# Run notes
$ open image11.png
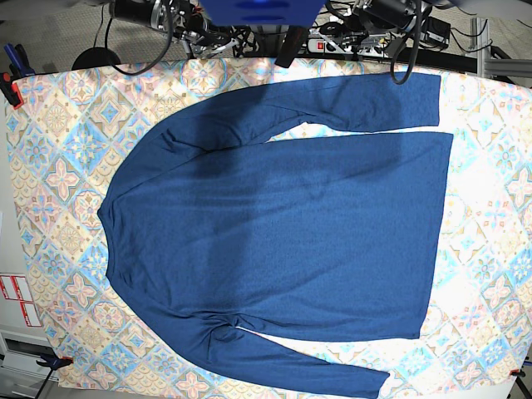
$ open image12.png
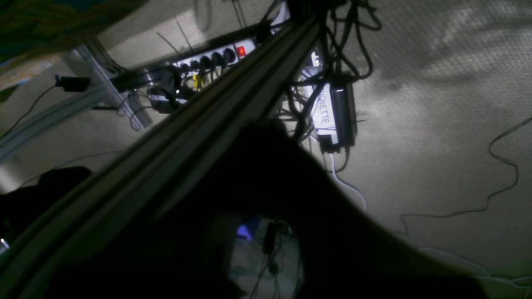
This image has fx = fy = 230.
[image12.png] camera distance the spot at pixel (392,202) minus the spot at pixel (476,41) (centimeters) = 30.5
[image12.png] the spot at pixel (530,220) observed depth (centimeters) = 64.9
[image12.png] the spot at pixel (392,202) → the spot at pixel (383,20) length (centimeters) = 56.7
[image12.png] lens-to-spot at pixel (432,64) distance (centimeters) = 51.9
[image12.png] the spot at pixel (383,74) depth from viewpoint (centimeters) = 56.3
